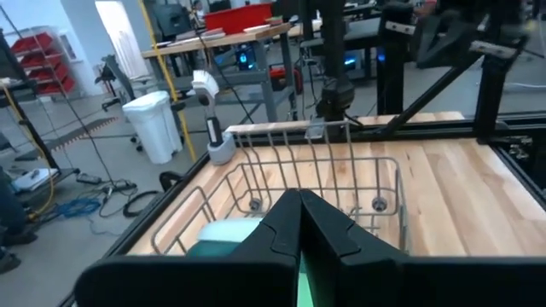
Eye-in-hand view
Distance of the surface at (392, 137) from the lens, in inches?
30

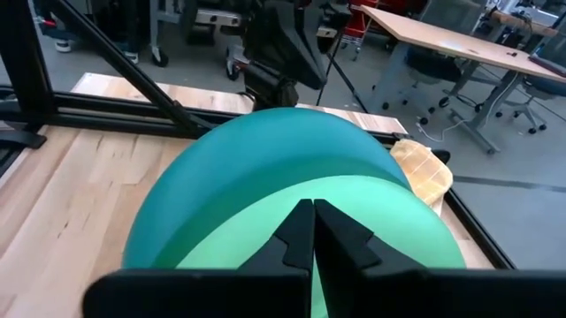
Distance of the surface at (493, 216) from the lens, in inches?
77

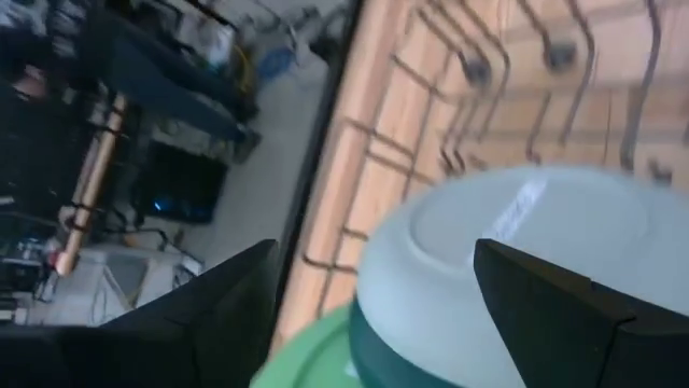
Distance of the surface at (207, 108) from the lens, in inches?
87

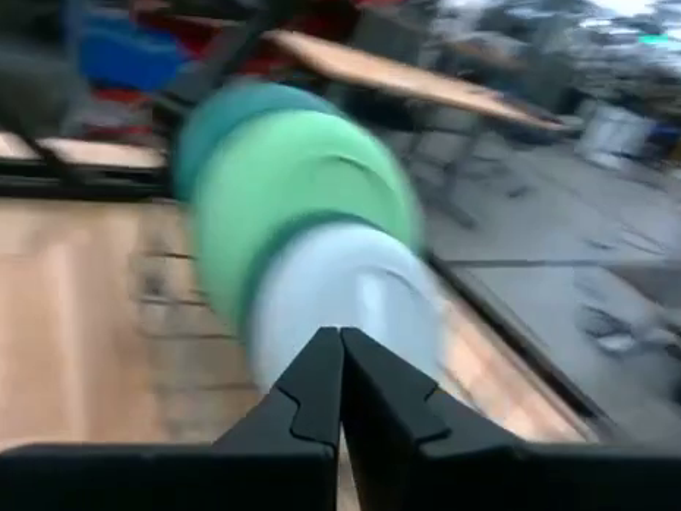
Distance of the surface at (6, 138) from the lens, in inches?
25

